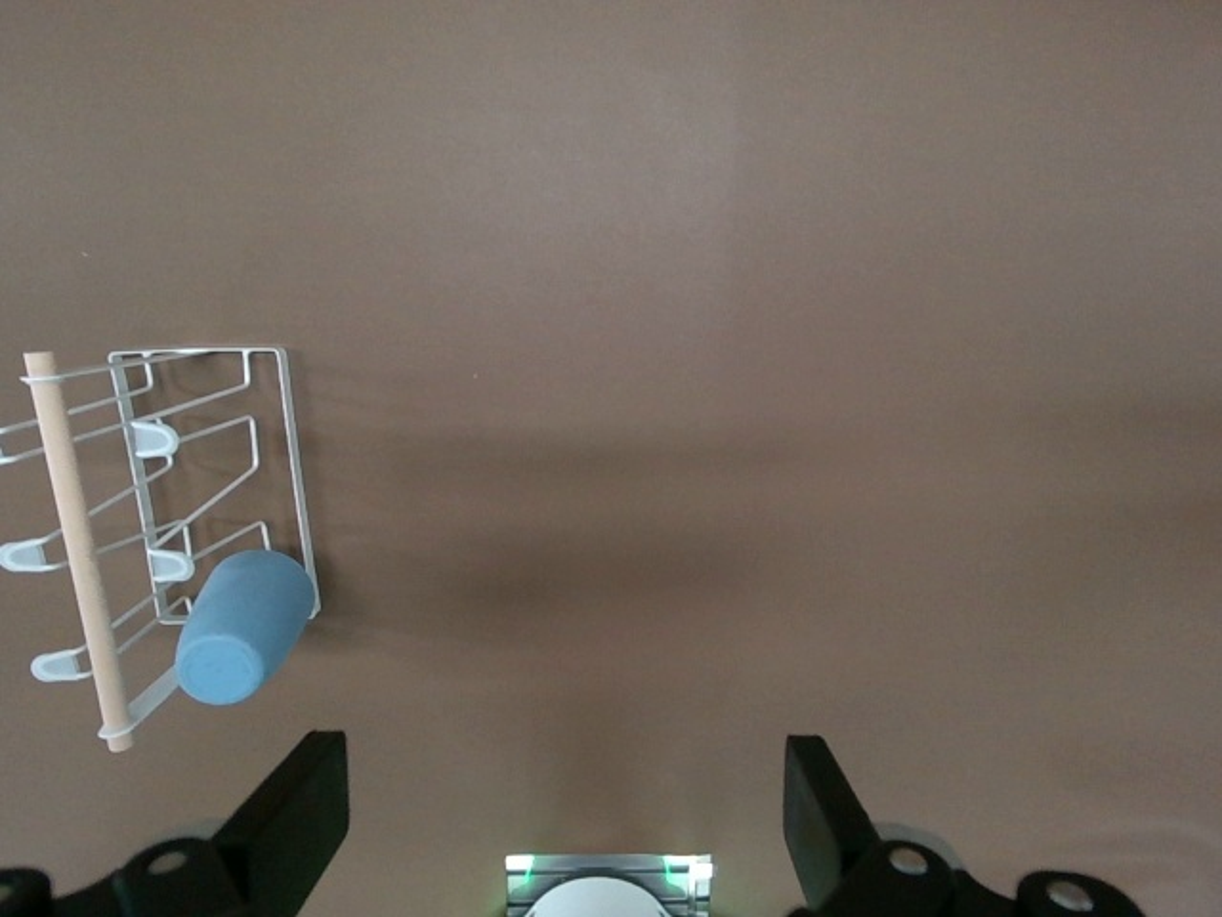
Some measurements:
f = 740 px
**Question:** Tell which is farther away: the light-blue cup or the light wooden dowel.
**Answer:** The light-blue cup.

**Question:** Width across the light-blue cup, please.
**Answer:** 7.2 cm.

